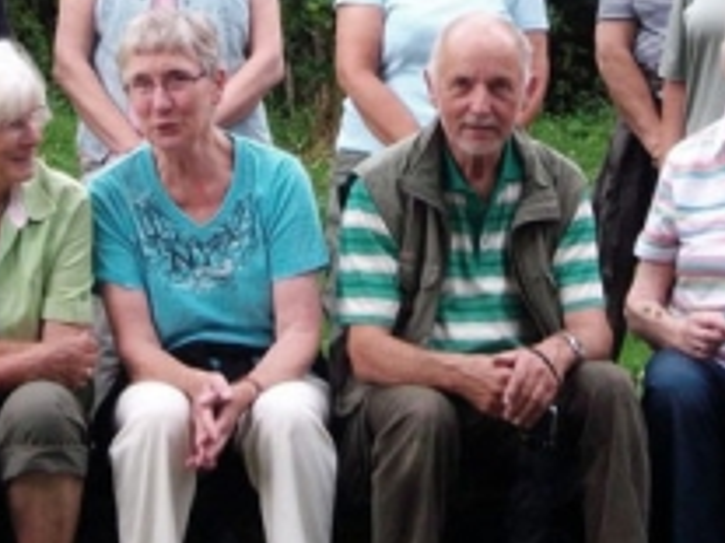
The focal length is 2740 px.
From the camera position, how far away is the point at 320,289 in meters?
5.19

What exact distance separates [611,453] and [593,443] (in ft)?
0.13

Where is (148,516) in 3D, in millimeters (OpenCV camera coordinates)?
(-389, 447, 5024)

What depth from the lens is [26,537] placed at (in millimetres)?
5042

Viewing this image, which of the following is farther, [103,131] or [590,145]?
[590,145]

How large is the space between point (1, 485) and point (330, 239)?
91 centimetres

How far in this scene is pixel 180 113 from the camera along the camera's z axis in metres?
5.09

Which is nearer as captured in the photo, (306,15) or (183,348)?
(183,348)

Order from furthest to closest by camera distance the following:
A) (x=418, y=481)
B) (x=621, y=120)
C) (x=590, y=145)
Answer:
(x=590, y=145) > (x=621, y=120) > (x=418, y=481)

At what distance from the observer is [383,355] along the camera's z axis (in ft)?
16.8

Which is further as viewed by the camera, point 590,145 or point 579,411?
point 590,145

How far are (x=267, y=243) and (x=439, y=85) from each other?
44 cm

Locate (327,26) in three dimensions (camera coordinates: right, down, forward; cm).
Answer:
(-18, -126, 1413)

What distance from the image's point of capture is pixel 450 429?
5.07 meters

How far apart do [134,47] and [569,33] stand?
1017 cm

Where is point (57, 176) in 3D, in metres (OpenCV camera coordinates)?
(-0.57, -0.18, 5.12)

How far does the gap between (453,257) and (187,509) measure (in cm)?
69

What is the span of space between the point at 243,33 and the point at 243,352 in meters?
0.93

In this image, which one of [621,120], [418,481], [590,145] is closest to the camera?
[418,481]

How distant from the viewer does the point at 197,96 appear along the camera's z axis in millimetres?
5099

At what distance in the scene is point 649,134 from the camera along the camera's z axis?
5870 mm

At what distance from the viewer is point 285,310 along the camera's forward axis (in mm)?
5144

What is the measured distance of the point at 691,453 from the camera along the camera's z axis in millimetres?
5204
